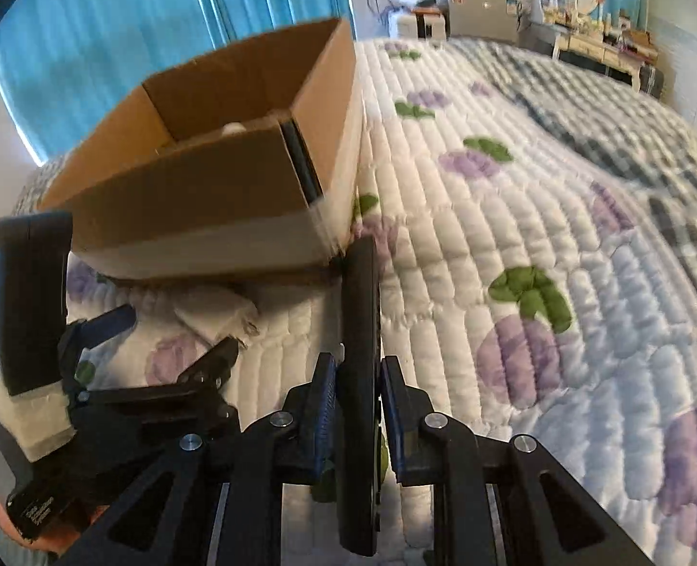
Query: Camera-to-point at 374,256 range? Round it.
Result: Approximately 15 cm
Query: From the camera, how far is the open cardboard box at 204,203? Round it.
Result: Approximately 11 cm
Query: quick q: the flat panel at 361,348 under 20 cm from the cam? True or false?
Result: True
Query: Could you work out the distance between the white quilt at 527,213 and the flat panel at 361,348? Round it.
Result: Approximately 12 cm
